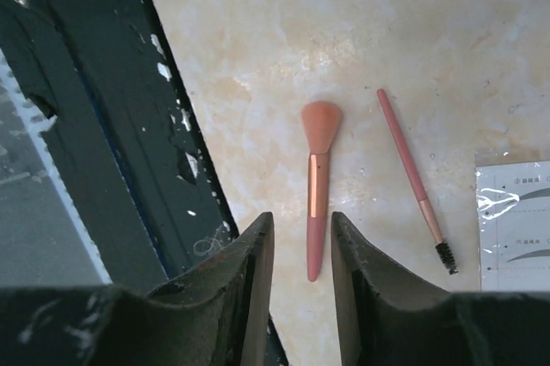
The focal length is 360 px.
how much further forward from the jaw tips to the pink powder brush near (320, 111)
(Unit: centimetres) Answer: 8 centimetres.
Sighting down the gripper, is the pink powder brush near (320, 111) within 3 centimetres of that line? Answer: Yep.
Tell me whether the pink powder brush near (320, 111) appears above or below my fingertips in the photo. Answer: Above.
